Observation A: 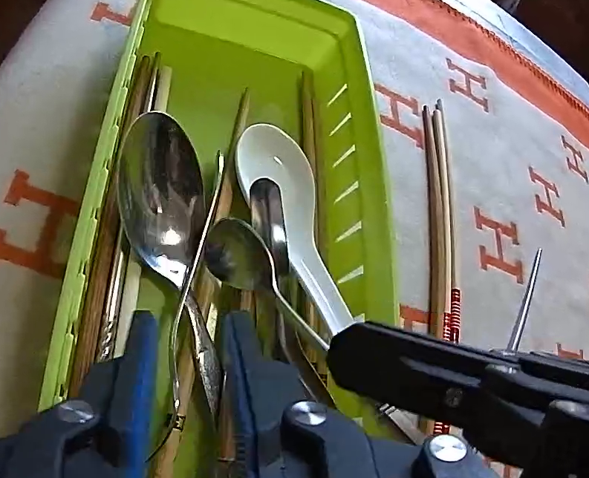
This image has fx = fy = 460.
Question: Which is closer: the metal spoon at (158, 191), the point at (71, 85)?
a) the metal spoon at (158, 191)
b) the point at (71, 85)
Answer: a)

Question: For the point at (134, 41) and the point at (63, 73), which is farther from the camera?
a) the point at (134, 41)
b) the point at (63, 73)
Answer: b)

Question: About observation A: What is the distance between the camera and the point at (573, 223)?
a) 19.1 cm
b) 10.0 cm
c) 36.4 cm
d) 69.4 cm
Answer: c)

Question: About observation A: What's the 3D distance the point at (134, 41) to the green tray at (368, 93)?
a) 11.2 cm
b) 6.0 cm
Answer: a)

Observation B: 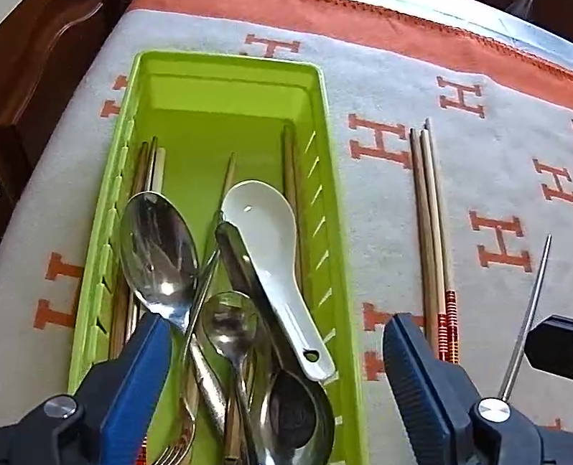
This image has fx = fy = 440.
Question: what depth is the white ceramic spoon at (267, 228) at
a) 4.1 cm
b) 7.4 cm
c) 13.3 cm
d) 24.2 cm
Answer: d)

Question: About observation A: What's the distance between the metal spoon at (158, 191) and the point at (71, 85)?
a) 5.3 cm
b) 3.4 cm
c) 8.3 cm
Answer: c)

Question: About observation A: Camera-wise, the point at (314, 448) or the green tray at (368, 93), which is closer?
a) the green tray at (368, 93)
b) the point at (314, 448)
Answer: b)

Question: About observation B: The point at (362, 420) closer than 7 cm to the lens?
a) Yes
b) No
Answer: b)

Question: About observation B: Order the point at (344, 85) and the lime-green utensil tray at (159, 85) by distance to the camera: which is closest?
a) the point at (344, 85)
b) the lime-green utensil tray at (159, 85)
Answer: b)

